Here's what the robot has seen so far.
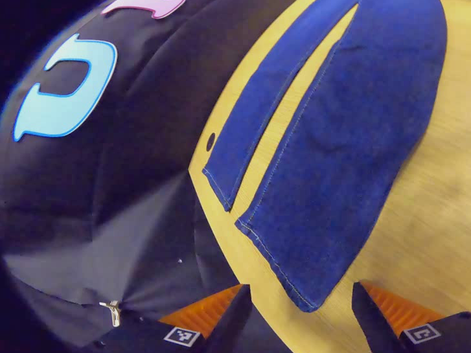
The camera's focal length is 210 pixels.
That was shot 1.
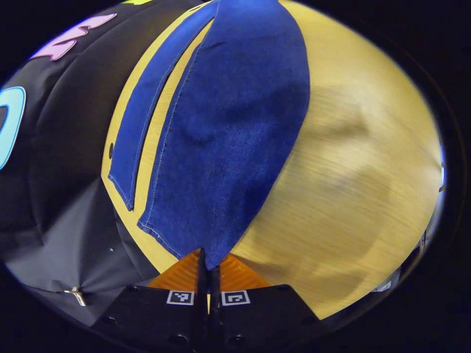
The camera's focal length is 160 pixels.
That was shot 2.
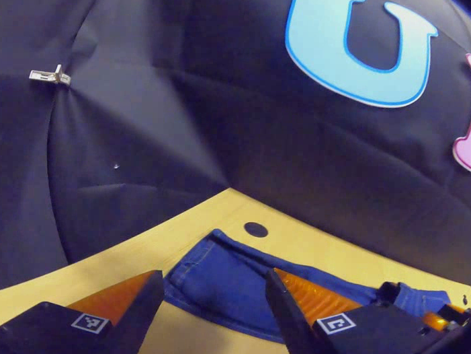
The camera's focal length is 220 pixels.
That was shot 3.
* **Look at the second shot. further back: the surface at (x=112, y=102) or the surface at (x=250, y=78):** surface at (x=112, y=102)
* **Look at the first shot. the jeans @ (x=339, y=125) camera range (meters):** 0.183
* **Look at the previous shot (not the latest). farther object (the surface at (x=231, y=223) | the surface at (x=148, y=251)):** surface at (x=148, y=251)
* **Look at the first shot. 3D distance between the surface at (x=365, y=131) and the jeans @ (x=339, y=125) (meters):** 0.033
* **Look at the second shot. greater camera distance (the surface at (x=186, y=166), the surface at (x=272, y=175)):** surface at (x=186, y=166)
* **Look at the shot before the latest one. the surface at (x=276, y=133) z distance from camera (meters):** 0.103
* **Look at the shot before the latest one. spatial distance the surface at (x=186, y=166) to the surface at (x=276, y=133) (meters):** 0.096
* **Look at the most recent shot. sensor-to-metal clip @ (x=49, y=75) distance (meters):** 0.277
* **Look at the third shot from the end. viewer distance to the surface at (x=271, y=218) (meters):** 0.242
